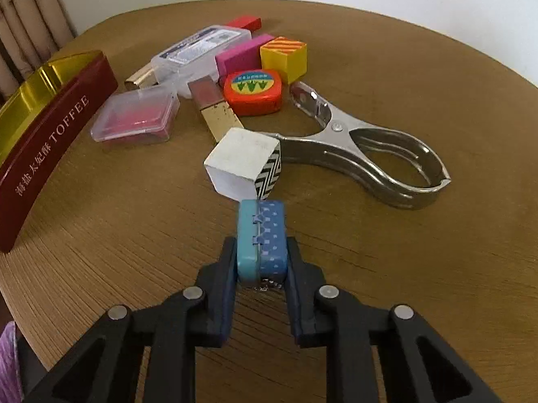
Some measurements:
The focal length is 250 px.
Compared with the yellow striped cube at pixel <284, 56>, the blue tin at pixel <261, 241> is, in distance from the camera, closer.
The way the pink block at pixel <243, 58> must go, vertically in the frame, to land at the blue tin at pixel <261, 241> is down.
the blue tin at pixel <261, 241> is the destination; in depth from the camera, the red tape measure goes closer
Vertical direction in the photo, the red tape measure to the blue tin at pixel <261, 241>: down.
